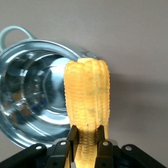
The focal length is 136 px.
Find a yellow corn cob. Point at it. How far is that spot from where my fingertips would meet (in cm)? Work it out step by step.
Where the fingertips would meet: pixel (88, 133), depth ≈ 16.4 cm
Yellow corn cob: pixel (86, 98), depth ≈ 14.1 cm
Ahead = object depth - fingertip depth = 14.1 - 16.4 = -2.3 cm
Right of the fingertips ≈ 0.0 cm
Down from the fingertips ≈ -4.6 cm
Total distance = √(ahead² + right² + down²) = √((-2.3)² + 0.0² + (-4.6)²) = 5.1 cm
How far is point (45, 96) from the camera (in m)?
0.37
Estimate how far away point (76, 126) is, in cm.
15.2
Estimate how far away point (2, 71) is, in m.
0.27
